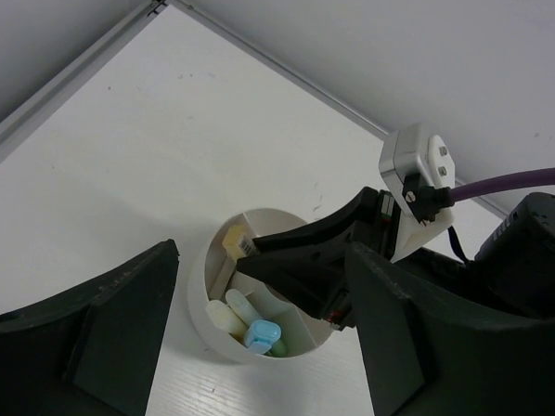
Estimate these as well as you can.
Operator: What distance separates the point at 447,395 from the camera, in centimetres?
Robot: Close to 6.6 cm.
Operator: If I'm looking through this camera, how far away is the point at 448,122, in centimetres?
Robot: The depth is 67.6 cm.
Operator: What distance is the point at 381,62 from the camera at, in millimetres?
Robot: Roughly 627 mm from the viewpoint.
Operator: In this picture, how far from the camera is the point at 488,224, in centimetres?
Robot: Looks like 68.3 cm.
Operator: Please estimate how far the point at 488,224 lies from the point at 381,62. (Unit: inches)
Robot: Somewhere around 14.2 in.
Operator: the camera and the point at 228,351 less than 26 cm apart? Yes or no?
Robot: no
